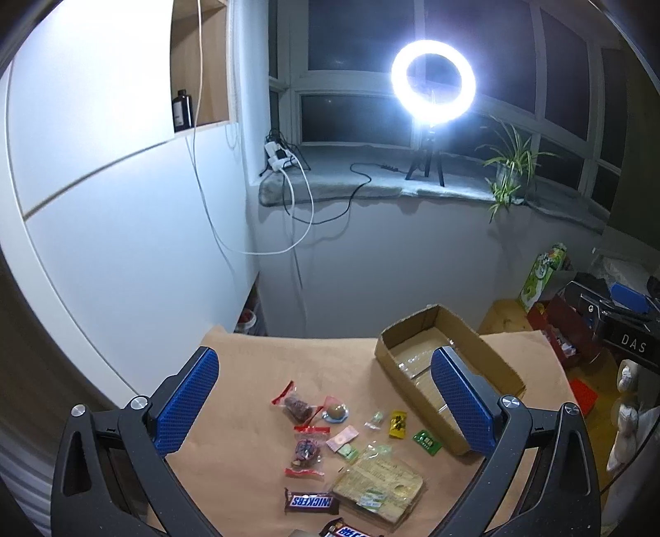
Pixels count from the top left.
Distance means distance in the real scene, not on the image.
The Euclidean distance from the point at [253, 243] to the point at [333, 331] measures 19.9 inches.
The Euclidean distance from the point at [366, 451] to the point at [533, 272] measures 38.8 inches.
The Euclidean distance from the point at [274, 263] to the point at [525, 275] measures 40.7 inches.
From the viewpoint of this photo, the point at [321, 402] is 15.0 inches away.
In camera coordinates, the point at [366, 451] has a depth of 12.2 inches.
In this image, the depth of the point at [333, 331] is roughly 41.8 inches.
